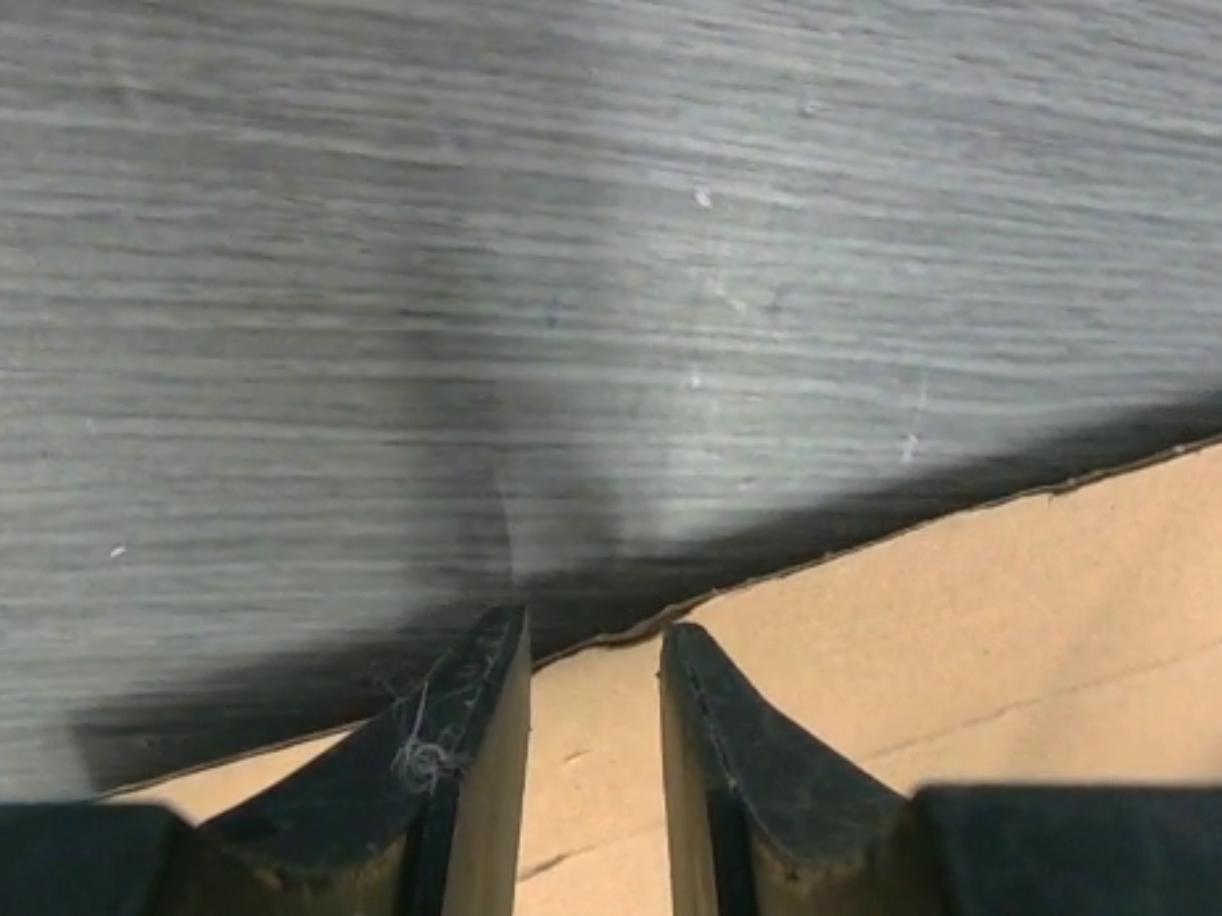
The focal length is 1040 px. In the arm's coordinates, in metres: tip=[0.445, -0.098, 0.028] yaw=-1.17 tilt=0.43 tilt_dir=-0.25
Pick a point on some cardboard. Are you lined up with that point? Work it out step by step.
Cardboard: pixel (1218, 611)
Spot straight below the gripper: (565, 574)
Error right in the picture ≈ 0.130 m
Error up in the picture ≈ -0.028 m
Picture right, in the arm's axes = (cos(yaw), sin(yaw)) = (cos(-1.17), sin(-1.17)) = (0.390, -0.921)
Picture up, in the arm's axes = (-sin(yaw), cos(yaw)) = (0.921, 0.390)
Move = error right × picture right + error up × picture up = 0.130 × (0.390, -0.921) + (-0.028) × (0.921, 0.390) = (0.025, -0.131) m
New position = tip + move = (0.445, -0.098) + (0.025, -0.131) = (0.470, -0.229) m
Length of the move = √(0.025² + (-0.131)²) = 0.133 m
Lined up (within 0.02 m)? 0.133 ≥ 0.02, so no
